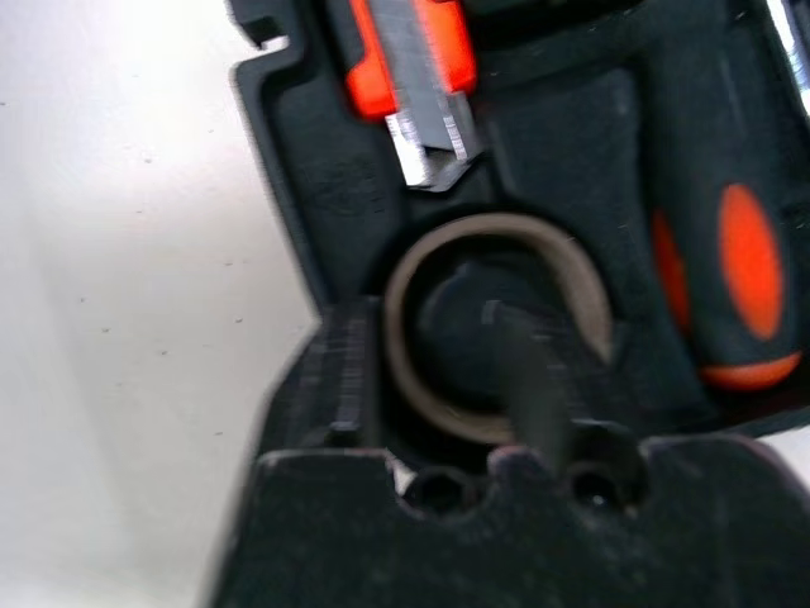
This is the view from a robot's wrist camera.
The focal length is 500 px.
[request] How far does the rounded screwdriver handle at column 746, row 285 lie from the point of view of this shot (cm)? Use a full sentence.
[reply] From where the picture was taken, the rounded screwdriver handle at column 746, row 285 is about 10.4cm away.
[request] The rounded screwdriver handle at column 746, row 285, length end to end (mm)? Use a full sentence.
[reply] Lengthwise, the rounded screwdriver handle at column 746, row 285 comes in at around 75mm.
